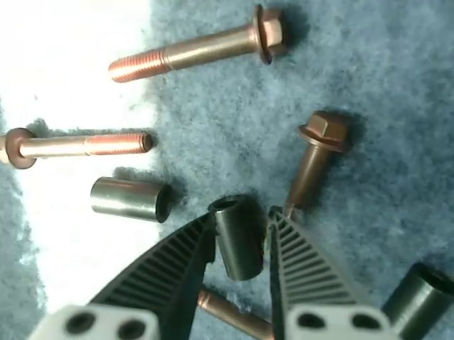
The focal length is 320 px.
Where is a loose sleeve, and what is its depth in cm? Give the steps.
Position in the image: (131, 200)
Edge pixels: (91, 191), (171, 204)
Size in the image = √((171 − 91)² + (204 − 191)²) = 81 px
Physical size ≈ 3.6 cm
Distance from the camera = focal length × physical size ÷ size in the image = 320 × 3.6 ÷ 81 = 14.2 cm
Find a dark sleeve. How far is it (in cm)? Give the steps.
Position in the image: (240, 244)
Edge pixels: (231, 195), (253, 278)
Size in the image = √((253 − 231)² + (278 − 195)²) = 86 px
Physical size ≈ 3.6 cm
Distance from the camera = focal length × physical size ÷ size in the image = 320 × 3.6 ÷ 86 = 13.4 cm
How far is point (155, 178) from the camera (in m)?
0.151
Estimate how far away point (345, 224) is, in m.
0.135
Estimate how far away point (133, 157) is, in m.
0.151
